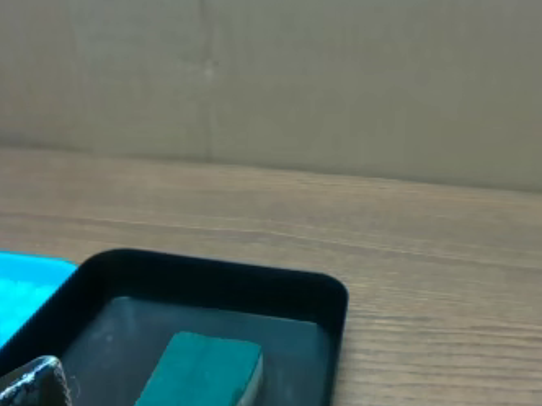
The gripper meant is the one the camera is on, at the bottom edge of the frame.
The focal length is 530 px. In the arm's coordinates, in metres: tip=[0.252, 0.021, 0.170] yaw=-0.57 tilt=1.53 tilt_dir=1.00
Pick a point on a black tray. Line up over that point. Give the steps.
Black tray: pixel (139, 295)
Spot straight below the gripper: below the picture
Gap right in the picture: about -0.125 m
Gap up in the picture: about 0.247 m
Picture right, in the arm's axes = (cos(yaw), sin(yaw)) = (cos(-0.57), sin(-0.57)) = (0.842, -0.540)
Picture up, in the arm's axes = (-sin(yaw), cos(yaw)) = (0.540, 0.842)
Move = gap right * picture right + gap up * picture up = -0.125 * (0.842, -0.540) + 0.247 * (0.540, 0.842) = (0.028, 0.275) m
Target = tip + move = (0.252, 0.021) + (0.028, 0.275) = (0.280, 0.296) m
Length of the move = sqrt(0.028^2 + 0.275^2) = 0.276 m
Lined up before the move (within 0.02 m)? 0.276 >= 0.02, so no
